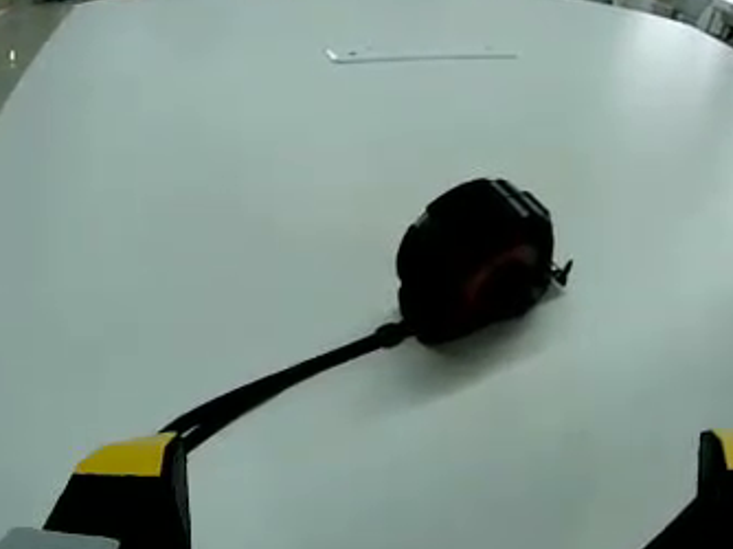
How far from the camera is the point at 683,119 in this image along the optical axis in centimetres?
55.8

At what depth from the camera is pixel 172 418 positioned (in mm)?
216

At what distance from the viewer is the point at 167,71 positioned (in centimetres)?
49.6

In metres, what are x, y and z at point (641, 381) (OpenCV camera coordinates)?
(0.161, 0.070, 0.241)

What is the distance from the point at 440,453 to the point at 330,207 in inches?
7.66

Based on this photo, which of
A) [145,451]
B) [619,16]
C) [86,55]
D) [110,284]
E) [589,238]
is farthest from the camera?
[619,16]

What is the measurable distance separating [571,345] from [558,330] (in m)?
0.013

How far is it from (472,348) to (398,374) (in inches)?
1.86

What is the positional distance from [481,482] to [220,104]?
414mm

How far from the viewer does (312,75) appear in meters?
0.506

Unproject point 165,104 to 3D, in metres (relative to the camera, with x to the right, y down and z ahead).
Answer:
(-0.220, -0.167, 0.437)

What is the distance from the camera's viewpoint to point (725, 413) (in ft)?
0.718

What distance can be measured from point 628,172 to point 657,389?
27.0 centimetres

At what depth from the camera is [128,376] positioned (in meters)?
0.228

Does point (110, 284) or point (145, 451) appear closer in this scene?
point (145, 451)

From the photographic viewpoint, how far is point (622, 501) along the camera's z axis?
0.189 meters

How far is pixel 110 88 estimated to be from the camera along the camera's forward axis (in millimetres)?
458

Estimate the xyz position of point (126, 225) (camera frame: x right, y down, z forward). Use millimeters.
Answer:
(-177, -30, 307)

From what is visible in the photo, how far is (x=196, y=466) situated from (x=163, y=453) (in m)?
0.129

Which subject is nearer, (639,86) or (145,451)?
(145,451)

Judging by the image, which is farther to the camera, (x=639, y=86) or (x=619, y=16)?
(x=619, y=16)

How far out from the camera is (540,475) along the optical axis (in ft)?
0.668

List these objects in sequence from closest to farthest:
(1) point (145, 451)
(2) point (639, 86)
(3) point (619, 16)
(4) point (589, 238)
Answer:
(1) point (145, 451), (4) point (589, 238), (2) point (639, 86), (3) point (619, 16)
